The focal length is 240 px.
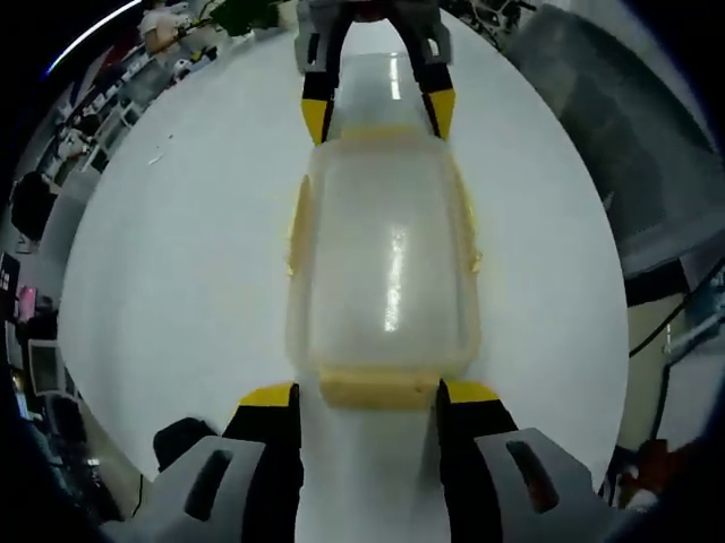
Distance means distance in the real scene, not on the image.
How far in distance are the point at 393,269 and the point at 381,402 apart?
78 millimetres

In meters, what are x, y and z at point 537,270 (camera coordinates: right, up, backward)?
(0.115, 0.001, -0.135)

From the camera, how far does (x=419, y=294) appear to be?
14.0cm

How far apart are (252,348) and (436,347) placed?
117mm

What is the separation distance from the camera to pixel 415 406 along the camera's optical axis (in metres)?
0.116

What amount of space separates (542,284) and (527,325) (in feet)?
0.102

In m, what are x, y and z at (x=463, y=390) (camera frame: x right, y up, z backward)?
(0.040, -0.050, -0.087)

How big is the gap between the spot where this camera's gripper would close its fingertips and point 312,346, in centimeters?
3.4

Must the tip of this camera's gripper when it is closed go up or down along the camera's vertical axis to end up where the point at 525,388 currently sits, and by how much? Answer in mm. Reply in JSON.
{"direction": "down", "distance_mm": 22}

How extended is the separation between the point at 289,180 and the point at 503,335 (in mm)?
193

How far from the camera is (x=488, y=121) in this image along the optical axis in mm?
182

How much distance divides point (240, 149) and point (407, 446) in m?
0.296

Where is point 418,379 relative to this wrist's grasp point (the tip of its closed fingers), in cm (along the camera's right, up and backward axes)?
(2.9, -0.6, 0.9)

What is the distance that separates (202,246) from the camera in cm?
17.1

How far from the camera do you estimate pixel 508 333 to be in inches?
4.96

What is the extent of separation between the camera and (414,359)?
0.128 meters

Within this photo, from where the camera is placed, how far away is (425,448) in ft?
0.363

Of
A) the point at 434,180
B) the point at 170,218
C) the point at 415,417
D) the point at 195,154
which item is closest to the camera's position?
the point at 415,417

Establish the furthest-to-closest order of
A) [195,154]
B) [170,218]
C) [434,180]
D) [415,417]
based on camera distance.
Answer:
[195,154]
[170,218]
[434,180]
[415,417]

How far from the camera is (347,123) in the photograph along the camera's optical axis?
0.637 feet

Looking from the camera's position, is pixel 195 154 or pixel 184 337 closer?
pixel 184 337

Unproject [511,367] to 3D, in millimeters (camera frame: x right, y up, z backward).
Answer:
(87, -58, -119)

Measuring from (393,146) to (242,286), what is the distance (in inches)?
6.29

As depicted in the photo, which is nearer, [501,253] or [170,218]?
[501,253]

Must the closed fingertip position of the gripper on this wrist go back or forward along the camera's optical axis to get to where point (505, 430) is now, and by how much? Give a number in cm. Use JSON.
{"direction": "back", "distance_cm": 6.8}

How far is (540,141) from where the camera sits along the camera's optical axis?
17.0cm

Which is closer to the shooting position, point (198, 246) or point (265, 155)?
point (198, 246)
